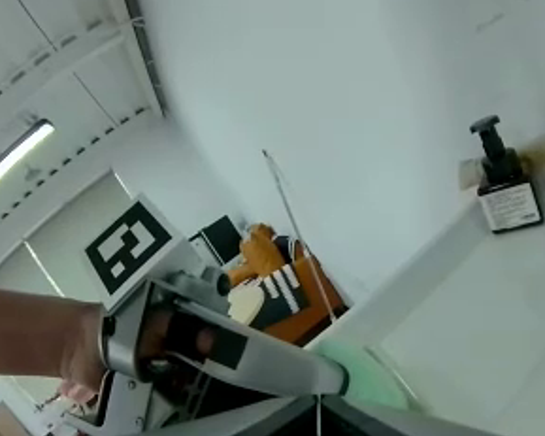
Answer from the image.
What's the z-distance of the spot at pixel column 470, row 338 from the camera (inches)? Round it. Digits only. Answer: 8
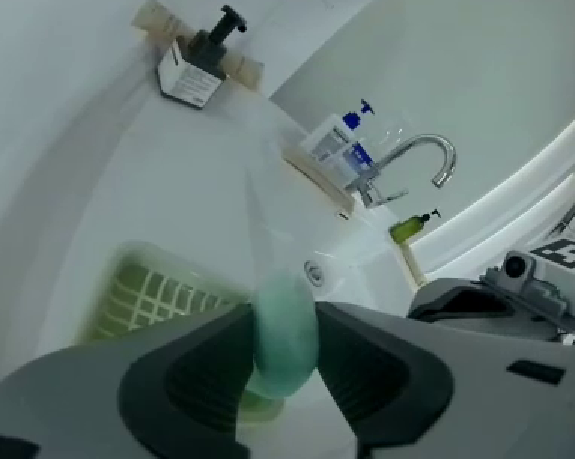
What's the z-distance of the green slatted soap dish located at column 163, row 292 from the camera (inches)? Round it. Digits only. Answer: 5
